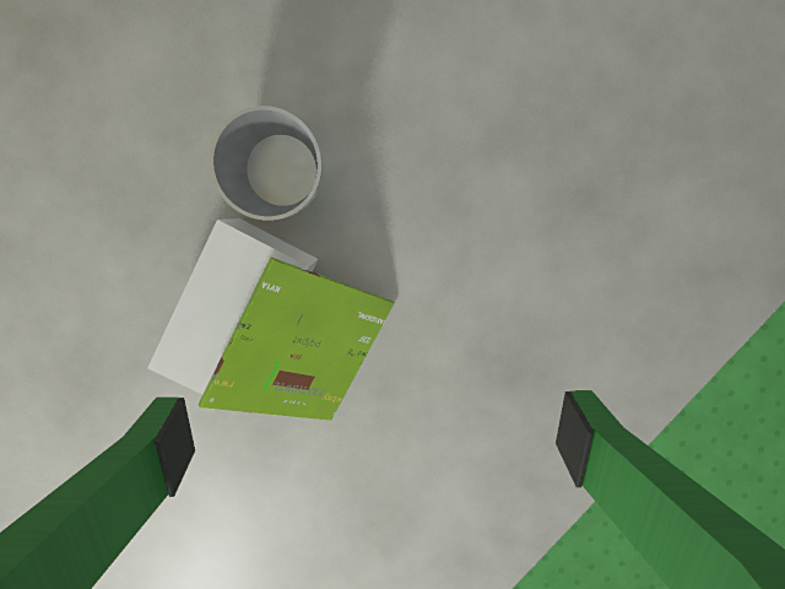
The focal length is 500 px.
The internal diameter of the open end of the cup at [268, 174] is 2 in.
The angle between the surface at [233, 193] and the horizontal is 85 degrees.
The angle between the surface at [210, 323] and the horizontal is 0 degrees.
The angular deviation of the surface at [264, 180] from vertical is 90 degrees.
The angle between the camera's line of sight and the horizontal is 80 degrees.
